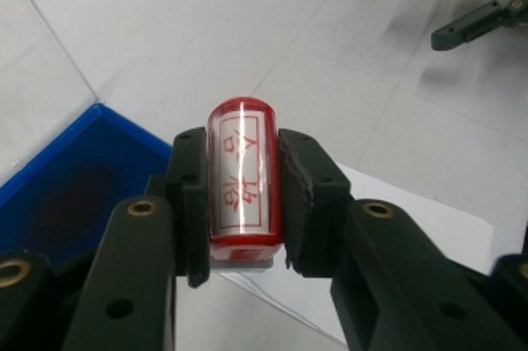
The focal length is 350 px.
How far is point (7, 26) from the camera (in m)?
0.189
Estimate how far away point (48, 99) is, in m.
0.256
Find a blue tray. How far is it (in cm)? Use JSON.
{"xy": [51, 194], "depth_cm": 20.5}
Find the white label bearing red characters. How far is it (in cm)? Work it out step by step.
Position in the image: (242, 178)
Opposite edges: (240, 111), (240, 234)
Size in pixels = 234 - 111 = 123 px
Actual size: about 3.7 cm
Depth = focal length * actual size / size in pixels = 350 * 3.7 / 123 = 10.5 cm
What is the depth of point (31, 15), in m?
0.197
